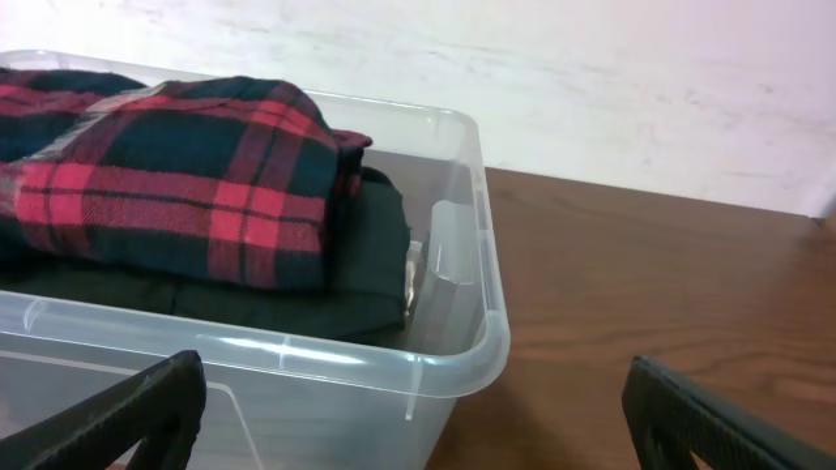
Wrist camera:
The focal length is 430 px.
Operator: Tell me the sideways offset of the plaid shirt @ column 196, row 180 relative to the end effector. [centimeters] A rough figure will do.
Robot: Left 10 centimetres
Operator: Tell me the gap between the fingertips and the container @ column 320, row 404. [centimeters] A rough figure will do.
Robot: 8 centimetres
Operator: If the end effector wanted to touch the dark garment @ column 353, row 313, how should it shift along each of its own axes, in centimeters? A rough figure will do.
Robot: Left 3 centimetres, down 5 centimetres, forward 10 centimetres
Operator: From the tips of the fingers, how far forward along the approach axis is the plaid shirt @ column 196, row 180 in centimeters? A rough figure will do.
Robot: 11 centimetres
